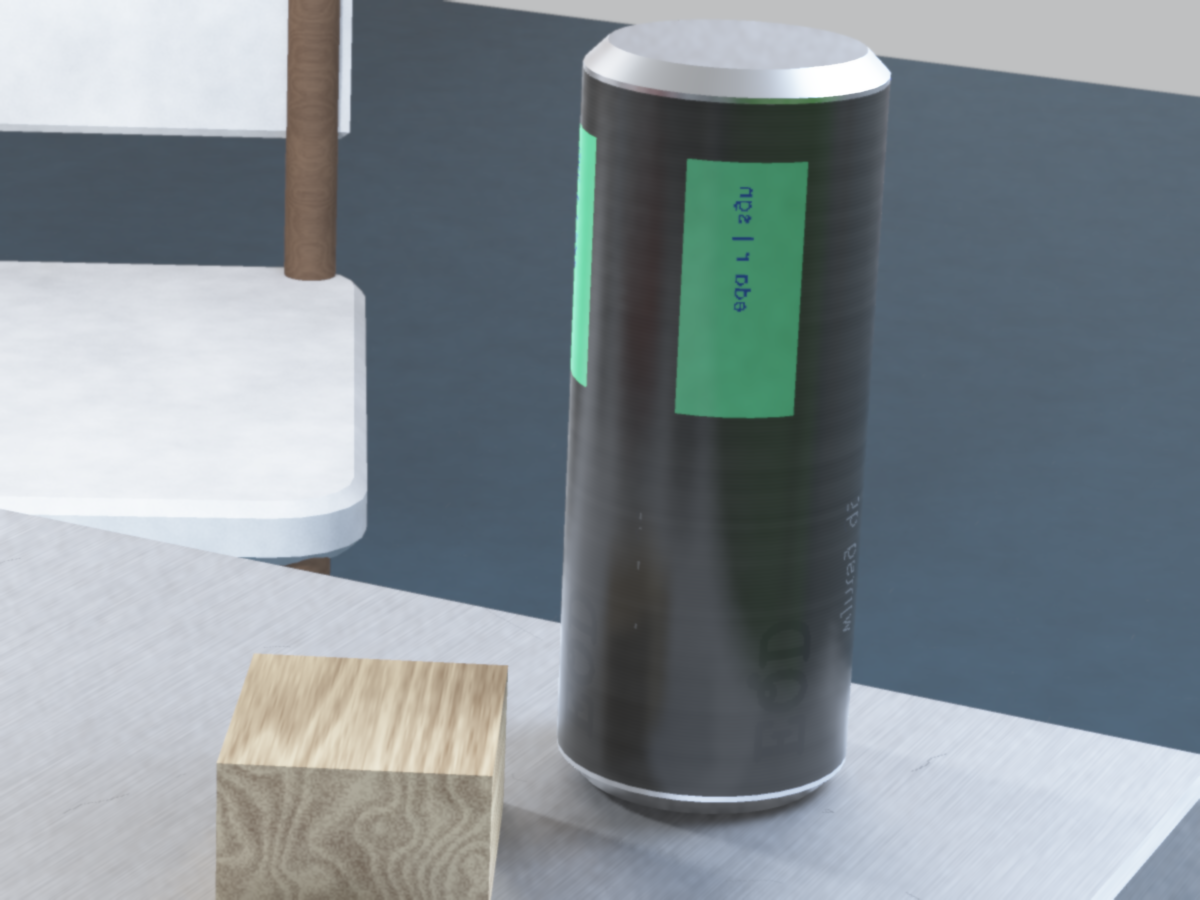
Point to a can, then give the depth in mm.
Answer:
[719, 409], 598 mm

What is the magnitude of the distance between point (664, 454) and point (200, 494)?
0.96 m

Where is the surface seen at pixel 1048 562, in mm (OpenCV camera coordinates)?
(373, 94, 2929)

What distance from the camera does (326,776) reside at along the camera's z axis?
571mm

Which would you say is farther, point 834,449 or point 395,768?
point 834,449

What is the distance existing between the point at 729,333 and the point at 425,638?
0.14 meters

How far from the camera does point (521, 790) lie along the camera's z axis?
0.63m

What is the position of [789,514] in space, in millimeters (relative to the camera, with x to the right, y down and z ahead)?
(33, 11, 607)

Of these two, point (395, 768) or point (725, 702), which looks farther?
point (725, 702)

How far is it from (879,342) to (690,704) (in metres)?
2.97

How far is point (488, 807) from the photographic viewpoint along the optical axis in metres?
0.57

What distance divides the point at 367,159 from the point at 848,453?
368.9cm

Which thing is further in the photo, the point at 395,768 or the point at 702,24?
the point at 702,24

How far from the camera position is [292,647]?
69.6 cm

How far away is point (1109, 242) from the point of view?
4016mm

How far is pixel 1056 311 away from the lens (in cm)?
371.2

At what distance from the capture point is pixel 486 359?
3449mm

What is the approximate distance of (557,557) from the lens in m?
2.89
